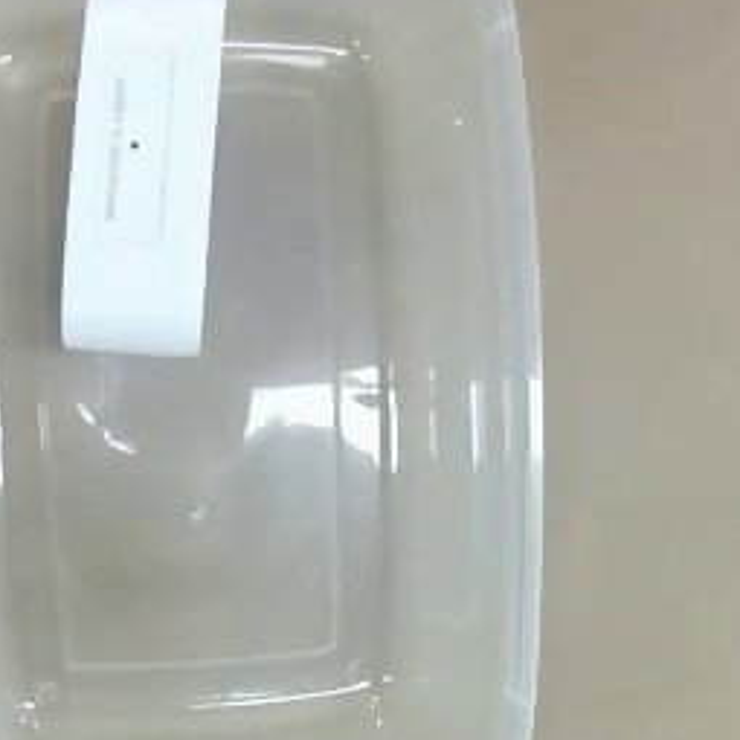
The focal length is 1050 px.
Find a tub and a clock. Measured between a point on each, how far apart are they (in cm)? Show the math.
Tub: pixel (503, 381), depth ≈ 33.8 cm
Clock: pixel (143, 161), depth ≈ 32.7 cm
Gap across the image ≈ 13.8 cm
Depth gap = 33.8 - 32.7 = 1.1 cm
Total distance = √(gap across the image² + depth gap²) = √(13.8² + 1.1²) = 13.8 cm
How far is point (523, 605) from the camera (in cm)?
34.3
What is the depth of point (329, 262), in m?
0.42
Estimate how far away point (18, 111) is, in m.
0.39
